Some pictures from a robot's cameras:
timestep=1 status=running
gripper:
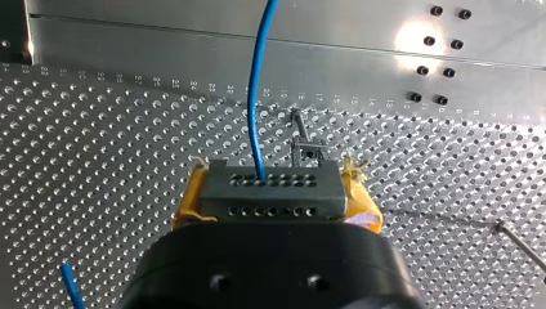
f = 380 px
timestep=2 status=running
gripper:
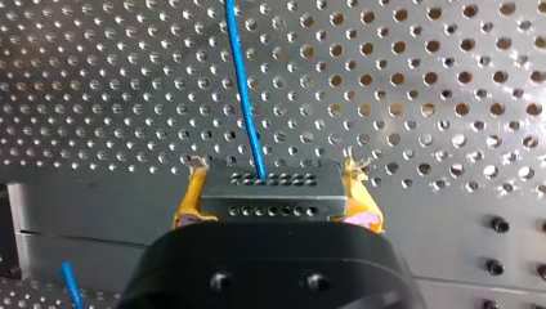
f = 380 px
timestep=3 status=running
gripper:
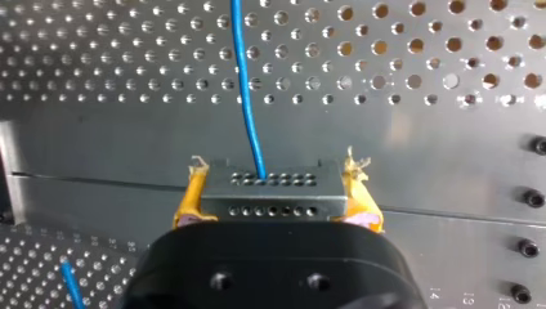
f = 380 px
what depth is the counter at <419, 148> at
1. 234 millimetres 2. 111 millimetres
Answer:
1. 234 millimetres
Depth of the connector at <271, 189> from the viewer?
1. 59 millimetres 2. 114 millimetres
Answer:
2. 114 millimetres
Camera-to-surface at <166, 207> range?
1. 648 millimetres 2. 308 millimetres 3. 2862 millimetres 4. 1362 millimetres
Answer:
2. 308 millimetres
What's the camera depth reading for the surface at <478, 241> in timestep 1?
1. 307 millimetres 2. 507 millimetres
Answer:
2. 507 millimetres
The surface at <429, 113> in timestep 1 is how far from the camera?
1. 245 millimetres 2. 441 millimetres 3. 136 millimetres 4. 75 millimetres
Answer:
2. 441 millimetres
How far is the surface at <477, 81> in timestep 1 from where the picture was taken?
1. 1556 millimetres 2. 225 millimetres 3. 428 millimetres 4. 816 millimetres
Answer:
3. 428 millimetres
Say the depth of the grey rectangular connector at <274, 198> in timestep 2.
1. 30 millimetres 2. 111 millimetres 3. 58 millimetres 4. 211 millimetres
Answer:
2. 111 millimetres
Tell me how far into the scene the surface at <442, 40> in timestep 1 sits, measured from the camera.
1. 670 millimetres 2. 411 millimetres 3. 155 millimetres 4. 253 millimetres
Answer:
2. 411 millimetres
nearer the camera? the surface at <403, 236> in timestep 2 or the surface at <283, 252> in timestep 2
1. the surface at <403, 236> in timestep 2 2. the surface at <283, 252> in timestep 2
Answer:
2. the surface at <283, 252> in timestep 2
